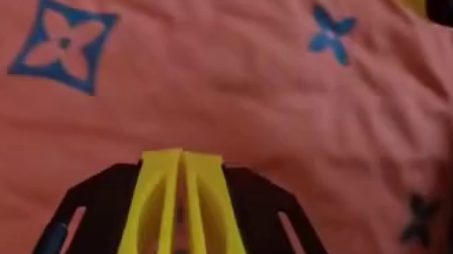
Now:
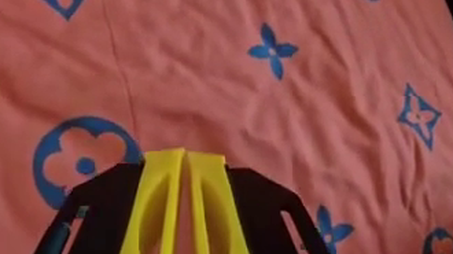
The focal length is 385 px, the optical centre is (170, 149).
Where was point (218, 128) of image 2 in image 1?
[301, 159]
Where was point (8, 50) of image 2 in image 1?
[43, 164]
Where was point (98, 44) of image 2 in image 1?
[141, 114]
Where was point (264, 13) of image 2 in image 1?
out of view
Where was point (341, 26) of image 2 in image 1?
out of view
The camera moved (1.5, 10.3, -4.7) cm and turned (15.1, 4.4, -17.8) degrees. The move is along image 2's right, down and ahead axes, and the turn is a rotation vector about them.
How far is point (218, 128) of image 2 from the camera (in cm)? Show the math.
In image 1: (301, 159)
Lens distortion: too large to triangulate
Depth by eye: about 27.3 cm
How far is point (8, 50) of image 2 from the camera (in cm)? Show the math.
In image 1: (43, 164)
Lens distortion: too large to triangulate
Depth by eye: about 24.3 cm
